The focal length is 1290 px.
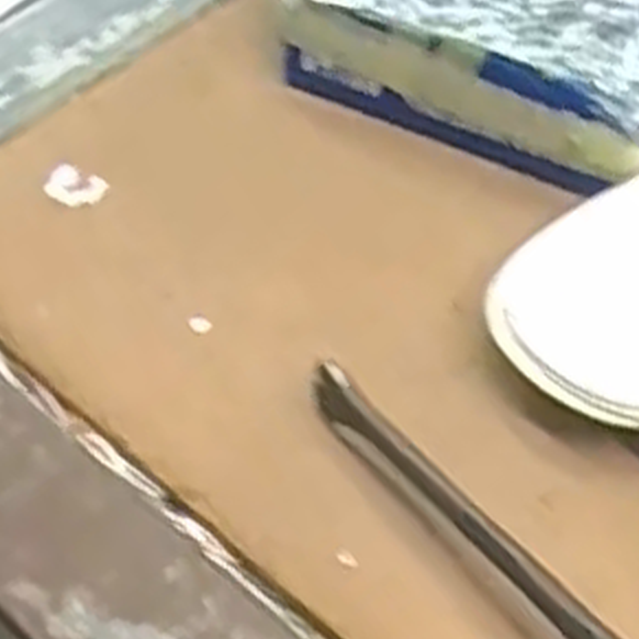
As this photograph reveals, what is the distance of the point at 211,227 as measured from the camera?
34.2 centimetres

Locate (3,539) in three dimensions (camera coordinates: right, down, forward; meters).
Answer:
(-0.069, 0.048, 0.282)

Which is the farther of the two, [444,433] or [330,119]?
[330,119]

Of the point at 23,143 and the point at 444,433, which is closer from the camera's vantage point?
the point at 444,433

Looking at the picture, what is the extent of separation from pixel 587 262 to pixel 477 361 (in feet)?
0.124

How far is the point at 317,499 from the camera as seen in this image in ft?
0.943

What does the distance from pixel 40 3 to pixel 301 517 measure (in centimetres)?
20.1

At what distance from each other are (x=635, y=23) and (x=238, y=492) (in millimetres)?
178

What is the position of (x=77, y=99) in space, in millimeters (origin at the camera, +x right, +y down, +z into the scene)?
(-70, -64, 374)

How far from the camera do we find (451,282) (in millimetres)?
329

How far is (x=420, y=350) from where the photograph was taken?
0.311m

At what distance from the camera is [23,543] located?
0.281 meters

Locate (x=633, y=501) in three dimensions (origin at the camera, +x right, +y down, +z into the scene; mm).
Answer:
(71, 41, 292)

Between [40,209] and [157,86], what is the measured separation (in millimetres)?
58

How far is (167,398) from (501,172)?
0.120 metres

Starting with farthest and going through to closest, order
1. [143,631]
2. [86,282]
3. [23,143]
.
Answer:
1. [23,143]
2. [86,282]
3. [143,631]

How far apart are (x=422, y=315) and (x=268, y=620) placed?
88mm

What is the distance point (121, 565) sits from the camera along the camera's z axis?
277mm

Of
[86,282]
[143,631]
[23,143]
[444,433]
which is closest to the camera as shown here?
[143,631]

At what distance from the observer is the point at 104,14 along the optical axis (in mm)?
394

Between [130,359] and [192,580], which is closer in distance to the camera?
[192,580]

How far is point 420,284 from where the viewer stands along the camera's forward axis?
1.074 ft

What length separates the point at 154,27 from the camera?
393mm
